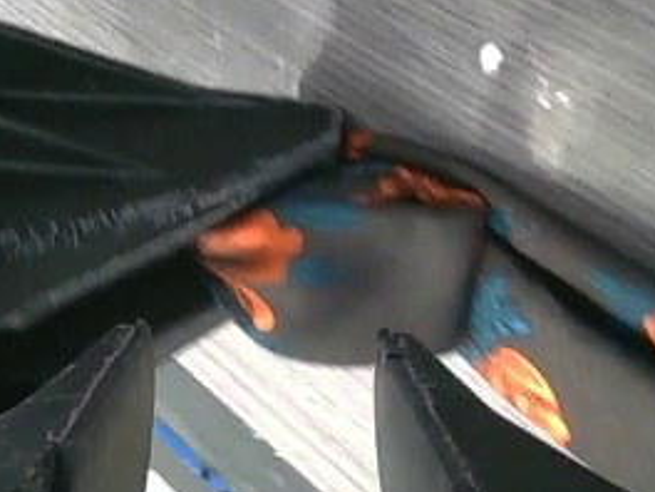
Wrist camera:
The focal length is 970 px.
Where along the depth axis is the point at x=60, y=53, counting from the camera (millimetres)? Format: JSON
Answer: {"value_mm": 184}
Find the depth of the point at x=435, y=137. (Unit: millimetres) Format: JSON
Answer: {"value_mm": 177}
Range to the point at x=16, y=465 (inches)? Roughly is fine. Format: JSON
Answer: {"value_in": 3}
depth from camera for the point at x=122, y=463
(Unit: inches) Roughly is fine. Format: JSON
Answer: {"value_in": 5}
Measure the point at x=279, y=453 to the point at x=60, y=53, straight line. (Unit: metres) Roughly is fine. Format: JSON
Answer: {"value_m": 0.17}
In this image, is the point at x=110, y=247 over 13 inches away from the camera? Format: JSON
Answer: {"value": false}
